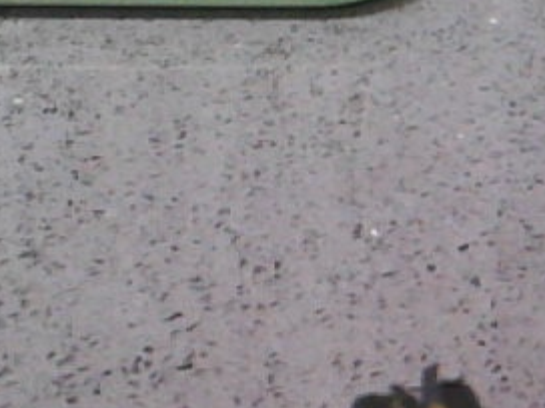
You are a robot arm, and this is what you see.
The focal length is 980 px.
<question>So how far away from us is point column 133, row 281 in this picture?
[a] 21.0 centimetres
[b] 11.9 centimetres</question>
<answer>[a]</answer>
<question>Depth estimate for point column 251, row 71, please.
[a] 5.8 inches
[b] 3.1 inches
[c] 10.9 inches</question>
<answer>[c]</answer>
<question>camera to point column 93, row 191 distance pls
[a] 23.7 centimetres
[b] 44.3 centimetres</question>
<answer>[a]</answer>
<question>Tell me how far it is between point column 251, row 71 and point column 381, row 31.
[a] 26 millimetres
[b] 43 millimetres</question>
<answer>[b]</answer>
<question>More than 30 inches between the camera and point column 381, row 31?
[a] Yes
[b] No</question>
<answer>[b]</answer>
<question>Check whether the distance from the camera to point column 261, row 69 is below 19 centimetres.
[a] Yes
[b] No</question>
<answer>[b]</answer>
